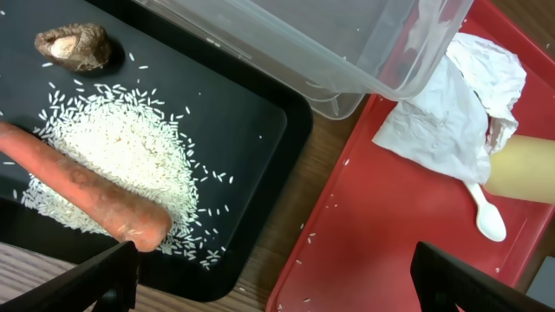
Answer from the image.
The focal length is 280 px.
left/right distance from the fingertips to the carrot
Use centimetres. Positive means right. -> -10.9
Could you tell me how far to the left or right the red tray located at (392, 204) is from the fingers, in centimetres? Count right as positive. -> 12.4
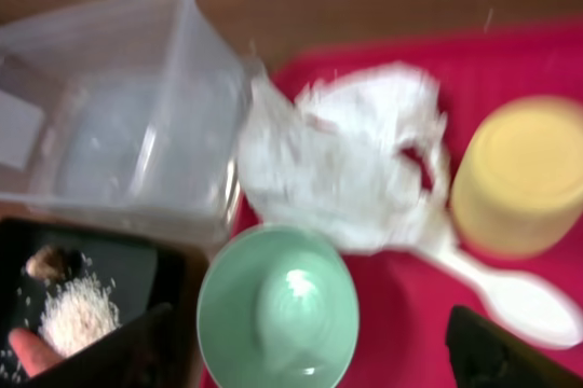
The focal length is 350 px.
left/right distance from the fingertips to the small bowl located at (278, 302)
Use centimetres. Use signs: + is right. -> -2.7
